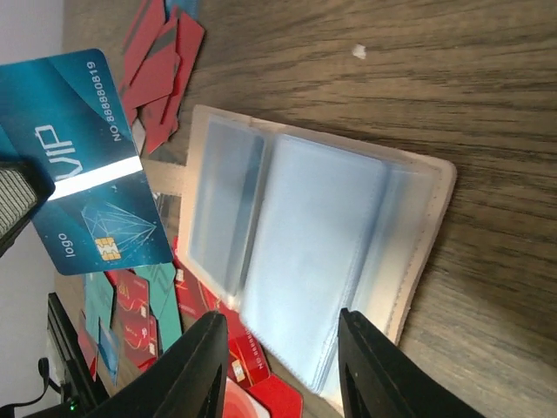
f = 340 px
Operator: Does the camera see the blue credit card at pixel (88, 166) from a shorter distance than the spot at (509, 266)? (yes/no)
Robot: No.
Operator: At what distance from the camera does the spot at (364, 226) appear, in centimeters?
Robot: Approx. 12.0 cm.
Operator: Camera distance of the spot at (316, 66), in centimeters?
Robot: Approx. 14.9 cm.
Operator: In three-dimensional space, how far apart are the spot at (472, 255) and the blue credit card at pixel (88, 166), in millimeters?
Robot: Approx. 137 mm.
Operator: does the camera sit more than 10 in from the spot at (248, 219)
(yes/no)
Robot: No.
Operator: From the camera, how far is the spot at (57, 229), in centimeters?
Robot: Approx. 13.9 cm.
